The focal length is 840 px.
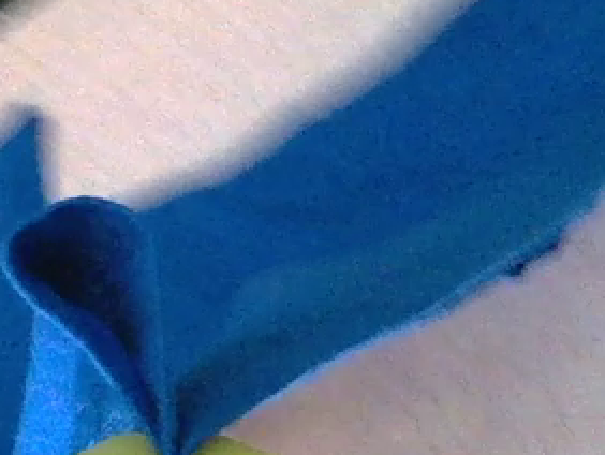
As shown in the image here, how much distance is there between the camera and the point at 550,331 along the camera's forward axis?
1.296 ft

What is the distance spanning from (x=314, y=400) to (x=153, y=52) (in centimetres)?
25.3

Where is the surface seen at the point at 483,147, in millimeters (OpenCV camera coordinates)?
(84, -39, 416)

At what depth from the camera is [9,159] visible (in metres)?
0.61

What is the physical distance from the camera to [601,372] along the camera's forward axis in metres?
0.38

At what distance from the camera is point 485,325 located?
411mm

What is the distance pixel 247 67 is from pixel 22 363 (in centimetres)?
25.8

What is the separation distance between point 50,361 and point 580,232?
0.33 meters

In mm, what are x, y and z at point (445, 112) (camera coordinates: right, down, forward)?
(68, -57, 426)

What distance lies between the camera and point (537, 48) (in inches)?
16.15

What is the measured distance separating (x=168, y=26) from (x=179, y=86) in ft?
0.15

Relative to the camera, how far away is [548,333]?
395 millimetres

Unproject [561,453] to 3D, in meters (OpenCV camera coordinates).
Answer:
(0.108, 0.096, 0.386)

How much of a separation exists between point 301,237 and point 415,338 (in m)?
0.08

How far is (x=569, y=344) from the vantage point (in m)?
0.39

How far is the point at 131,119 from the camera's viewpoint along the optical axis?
21.80 inches

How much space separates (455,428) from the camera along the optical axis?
41.2 centimetres
